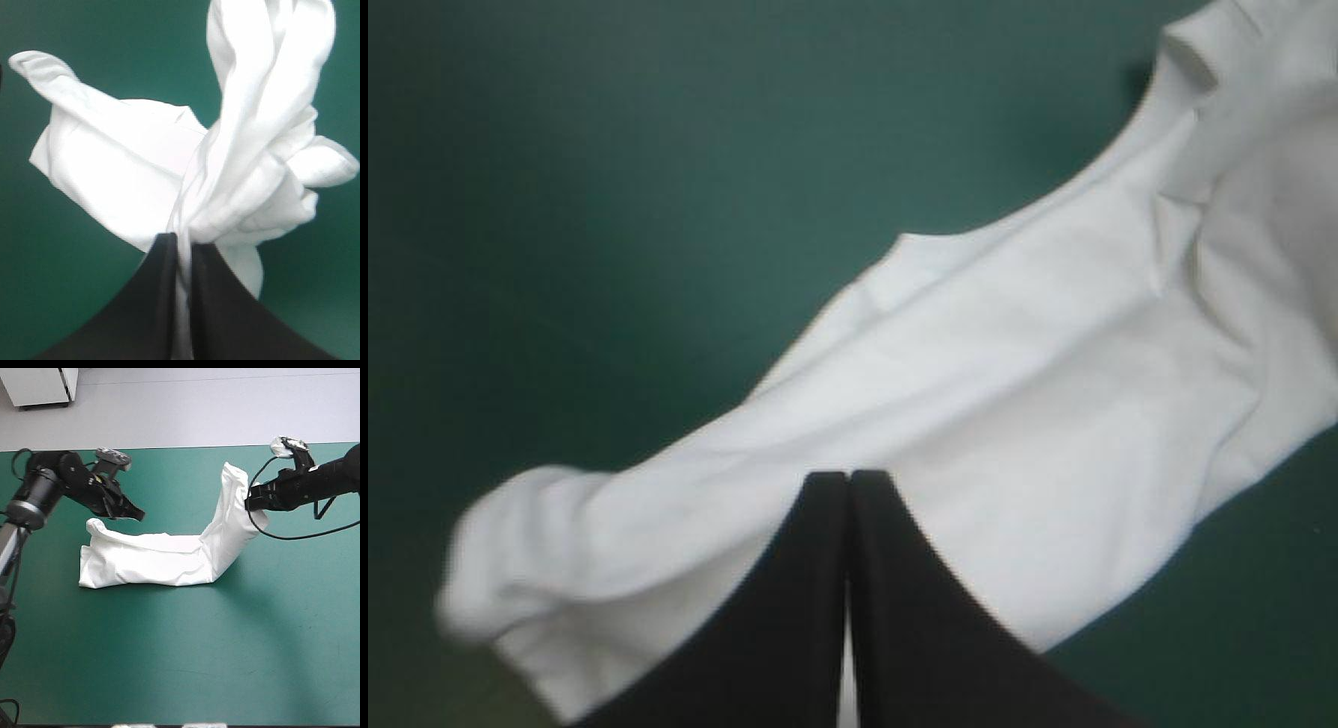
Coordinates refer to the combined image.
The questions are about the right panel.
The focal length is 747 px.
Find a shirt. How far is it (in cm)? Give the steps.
Pixel: (1020, 393)
Edges: (863, 273), (1097, 614)
Size in pixels = sqrt((1097 - 863)**2 + (614 - 273)**2) = 414 px
Physical size ~ 14.8 cm
Depth = focal length * physical size / size in pixels = 747 * 14.8 / 414 = 26.7 cm
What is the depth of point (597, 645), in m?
0.25
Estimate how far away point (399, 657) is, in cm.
25.6
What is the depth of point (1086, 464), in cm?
27.4
